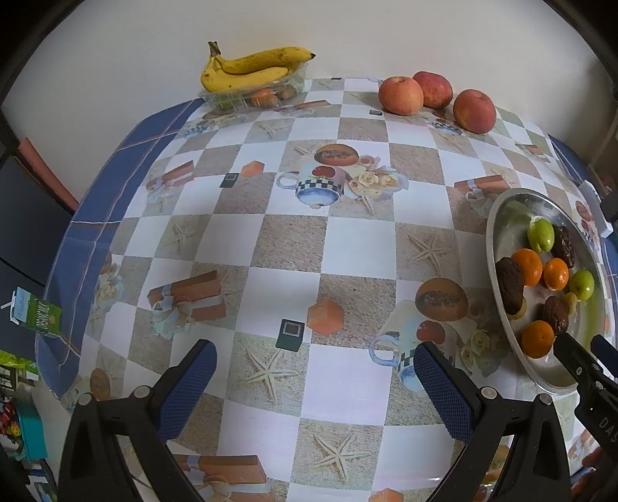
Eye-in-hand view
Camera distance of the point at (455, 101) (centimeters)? 25.9cm from the camera.
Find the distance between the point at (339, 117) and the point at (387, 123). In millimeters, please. Approximately 71mm.
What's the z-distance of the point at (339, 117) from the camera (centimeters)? I'd estimate 29.8cm.
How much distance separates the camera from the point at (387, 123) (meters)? The point at (387, 123) sits about 0.282m away.
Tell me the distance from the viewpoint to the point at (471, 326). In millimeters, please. The camera is 172mm from the point at (471, 326).
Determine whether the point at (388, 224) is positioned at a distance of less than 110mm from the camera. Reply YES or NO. NO
